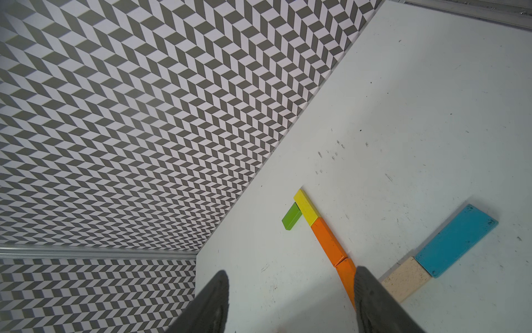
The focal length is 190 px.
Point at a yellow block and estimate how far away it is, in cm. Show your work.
Position in the image: (307, 208)
Endpoints: (297, 192), (315, 220)
Apparent span = √((315 - 297)² + (220 - 192)²) = 33 px
Real span ≈ 7.3 cm
Distance from the camera = focal length · real span / apparent span = 190 · 7.3 / 33 = 42.0 cm
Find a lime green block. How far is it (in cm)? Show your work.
Position in the image: (292, 215)
Endpoints: (284, 226), (298, 207)
Apparent span = √((298 - 284)² + (226 - 207)²) = 24 px
Real span ≈ 5.3 cm
Distance from the camera = focal length · real span / apparent span = 190 · 5.3 / 24 = 42.0 cm
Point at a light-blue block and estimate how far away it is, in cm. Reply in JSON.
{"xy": [472, 224], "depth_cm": 21.1}
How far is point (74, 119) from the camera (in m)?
0.38
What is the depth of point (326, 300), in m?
0.32
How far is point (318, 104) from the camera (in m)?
0.46
